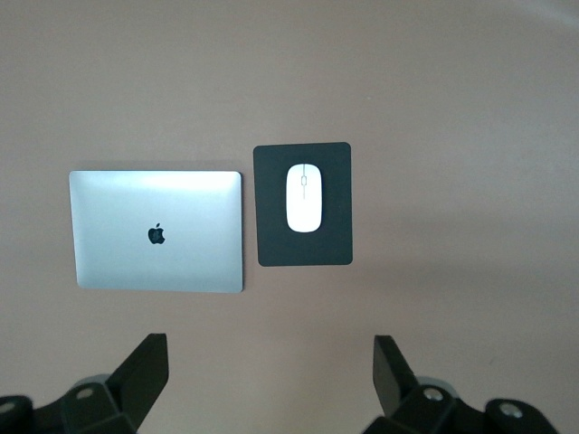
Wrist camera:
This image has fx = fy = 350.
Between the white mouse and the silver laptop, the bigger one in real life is the silver laptop.
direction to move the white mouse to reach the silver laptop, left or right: left
